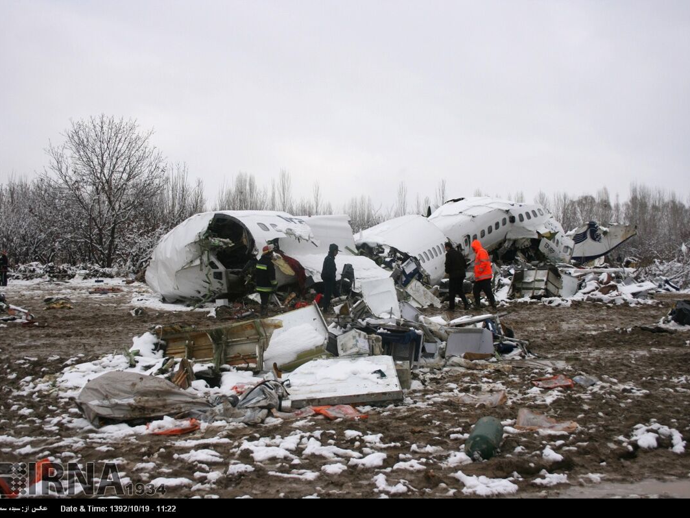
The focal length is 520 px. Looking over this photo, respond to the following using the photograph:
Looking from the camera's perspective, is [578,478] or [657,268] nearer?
[578,478]

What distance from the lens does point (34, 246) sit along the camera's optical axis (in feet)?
90.0

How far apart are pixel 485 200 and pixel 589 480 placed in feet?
57.4

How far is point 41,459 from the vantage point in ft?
13.0

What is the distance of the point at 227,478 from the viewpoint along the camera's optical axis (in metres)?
3.57

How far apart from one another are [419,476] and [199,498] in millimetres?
1457

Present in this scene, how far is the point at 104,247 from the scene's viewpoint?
1043 inches

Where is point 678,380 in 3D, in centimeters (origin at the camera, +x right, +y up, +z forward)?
(391, -143, 617)

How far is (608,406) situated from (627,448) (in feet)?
3.94

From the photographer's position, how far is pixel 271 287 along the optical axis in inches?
449

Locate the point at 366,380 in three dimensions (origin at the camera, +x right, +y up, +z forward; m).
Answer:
(0.23, -1.34, 5.77)

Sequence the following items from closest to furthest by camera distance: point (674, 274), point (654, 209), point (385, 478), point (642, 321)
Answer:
1. point (385, 478)
2. point (642, 321)
3. point (674, 274)
4. point (654, 209)

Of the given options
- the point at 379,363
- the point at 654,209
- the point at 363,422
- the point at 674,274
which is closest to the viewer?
the point at 363,422

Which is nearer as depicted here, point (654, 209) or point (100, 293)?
point (100, 293)

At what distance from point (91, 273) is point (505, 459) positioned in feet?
79.4

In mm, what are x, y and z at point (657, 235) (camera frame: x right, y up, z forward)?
(25463, 1924, 42727)

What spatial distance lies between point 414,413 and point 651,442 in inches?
78.1

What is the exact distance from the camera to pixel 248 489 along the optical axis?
134 inches

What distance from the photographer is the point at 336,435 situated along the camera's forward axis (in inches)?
175

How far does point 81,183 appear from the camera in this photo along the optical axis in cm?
2561

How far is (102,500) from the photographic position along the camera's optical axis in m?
3.13

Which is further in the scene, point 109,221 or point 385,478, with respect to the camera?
point 109,221

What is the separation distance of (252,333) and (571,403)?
12.5 ft
